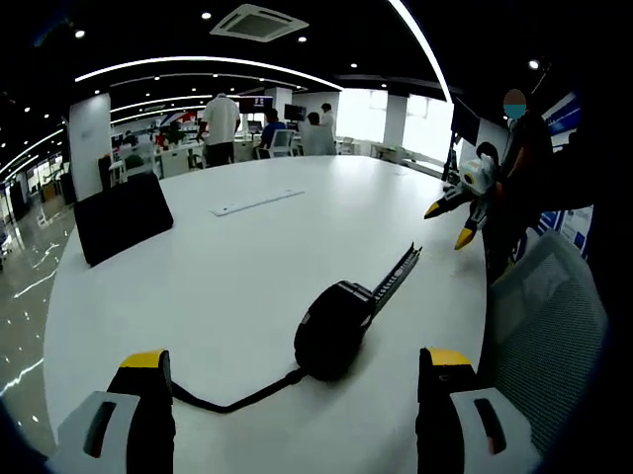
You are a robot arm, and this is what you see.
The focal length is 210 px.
**For this image, determine the depth of the spot at pixel 371,323. No need to be exact.**
232 mm

**For this image, determine the depth of the spot at pixel 296,200. No need to be exact.**
580 mm

**For this image, determine the depth of the spot at pixel 154,291. No need to be exact.**
248 mm

**For this image, determine the depth of the spot at pixel 212,251. No need to be exact.**
348 mm

**For this image, determine the depth of the spot at pixel 263,280. No need to be exact.**
298 mm

**For this image, determine the depth of the spot at pixel 285,199. No need to be exact.**
580 mm

**From where this photo was taken, how far away is the spot at pixel 365,101? No need to be exact.**
5049 mm

